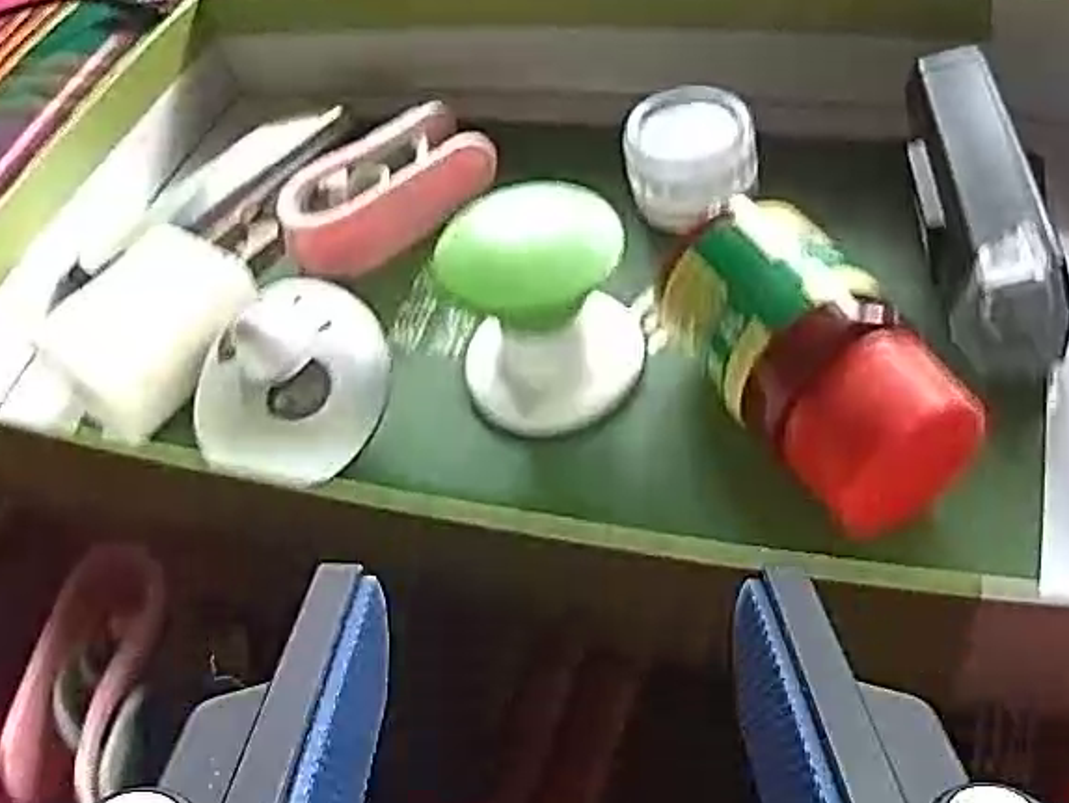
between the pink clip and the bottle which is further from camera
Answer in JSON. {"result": "pink clip"}
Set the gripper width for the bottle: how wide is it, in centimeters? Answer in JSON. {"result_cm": 2.9}
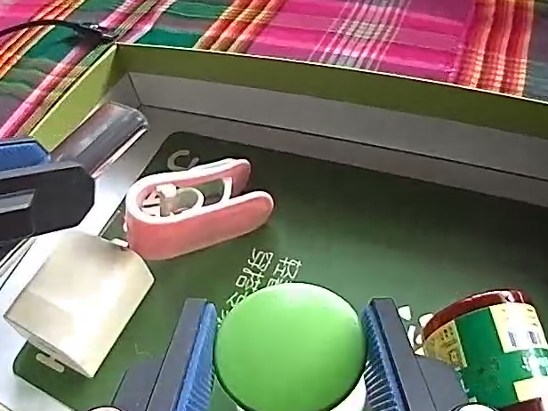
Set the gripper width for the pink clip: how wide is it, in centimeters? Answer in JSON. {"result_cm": 2.5}
